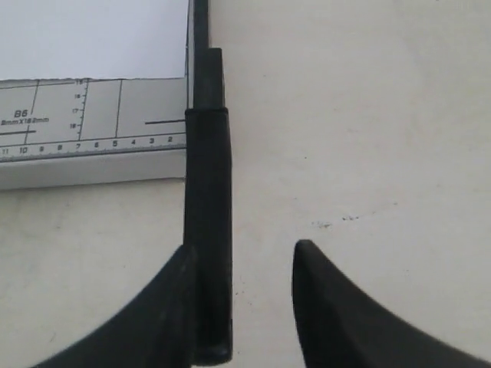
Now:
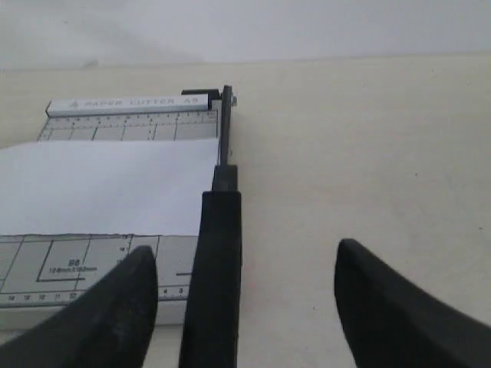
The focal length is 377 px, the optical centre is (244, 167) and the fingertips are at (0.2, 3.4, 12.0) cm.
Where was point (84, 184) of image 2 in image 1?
[22, 21]
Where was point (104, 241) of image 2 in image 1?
[55, 88]
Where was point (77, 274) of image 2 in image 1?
[26, 126]
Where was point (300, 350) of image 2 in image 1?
[290, 200]
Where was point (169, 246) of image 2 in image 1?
[135, 92]
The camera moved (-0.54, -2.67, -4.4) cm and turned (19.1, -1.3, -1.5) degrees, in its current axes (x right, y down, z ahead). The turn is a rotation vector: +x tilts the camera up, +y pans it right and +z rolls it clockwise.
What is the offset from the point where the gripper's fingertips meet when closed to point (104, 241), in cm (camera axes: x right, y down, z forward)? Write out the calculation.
Match in image 1: (55, 88)
Lens distortion: small
With the camera's turn undone = (55, 88) rotated by (-19.1, 1.3, 1.5) degrees = (69, 211)
Parallax in x = 69 - 104 = -35 px
Pixels from centre = 69 - 244 = -175 px
Depth = (focal length × move right - pixels from centre × move ahead) / parallax = (377 × (-0.54) - (-175) × (-4.4)) / (-35) = (-203.58 - 770) / (-35) = -973.58 / (-35) = 27.8 cm
Right of the camera = (x - centre x) × depth / focal length = (104 - 244) × 27.8 / 377 = -10.3 cm
Down from the camera = (y - centre y) × depth / focal length = (241 - 167) × 27.8 / 377 = 5.5 cm
From the fingertips = (right, down, depth) - fingertips = (-10.3, 5.5, 27.8) - (0.2, 3.4, 12.0) = (-10.5, 2.1, 15.8) cm
Between the fingers? no
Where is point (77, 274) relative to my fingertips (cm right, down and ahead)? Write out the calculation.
Match in image 1: (26, 126)
Lens distortion: small
With the camera's turn undone = (26, 126) rotated by (-19.1, 1.3, 1.5) degrees = (33, 247)
Parallax in x = 33 - 77 = -44 px
Pixels from centre = 33 - 244 = -211 px
Depth = (focal length × move right - pixels from centre × move ahead) / parallax = (377 × (-0.54) - (-211) × (-4.4)) / (-44) = (-203.58 - 928.4) / (-44) = -1131.98 / (-44) = 25.7 cm
Right of the camera = (x - centre x) × depth / focal length = (77 - 244) × 25.7 / 377 = -11.4 cm
Down from the camera = (y - centre y) × depth / focal length = (274 - 167) × 25.7 / 377 = 7.3 cm
From the fingertips = (right, down, depth) - fingertips = (-11.4, 7.3, 25.7) - (0.2, 3.4, 12.0) = (-11.6, 3.9, 13.7) cm
Between the fingers? no
